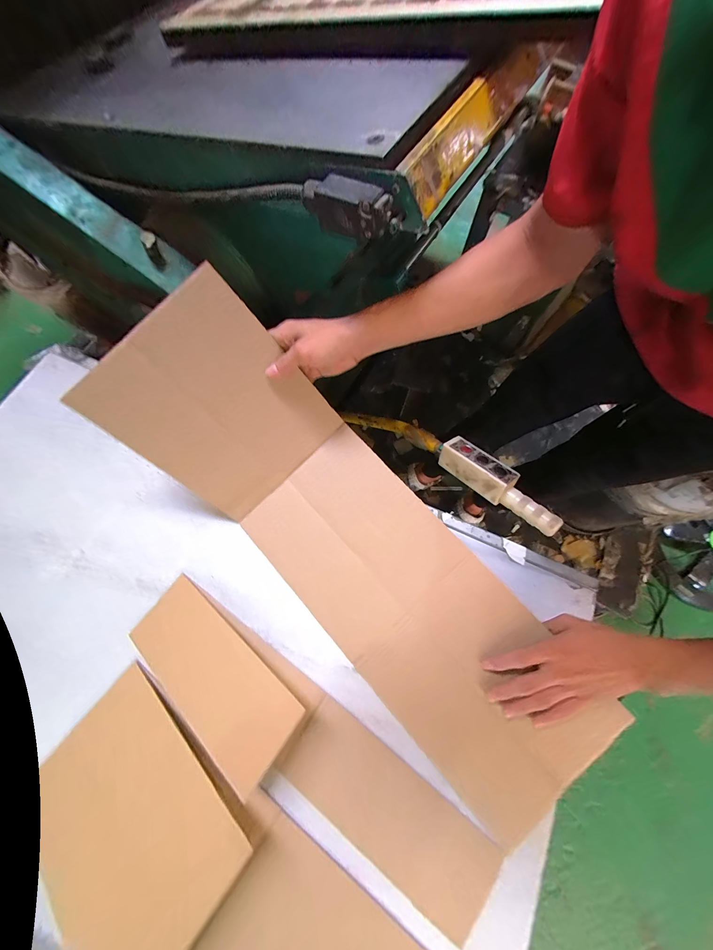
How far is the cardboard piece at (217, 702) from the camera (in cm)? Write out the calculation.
Edges: (147, 613), (276, 758)
Physical size ≈ 24.2 cm
Size in the image = sqrt((276 - 147)^2 + (758 - 613)^2) = 194 px
Focal length ≈ 300 px
Depth = focal length * physical size / size in the image = 300 * 24.2 / 194 = 37.4 cm
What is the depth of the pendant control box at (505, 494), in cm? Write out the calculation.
Edges: (441, 445), (561, 528)
Physical size ≈ 22.4 cm
Size in the image = sqrt((561 - 441)^2 + (528 - 445)^2) = 146 px
Depth = focal length * physical size / size in the image = 300 * 22.4 / 146 = 46.0 cm
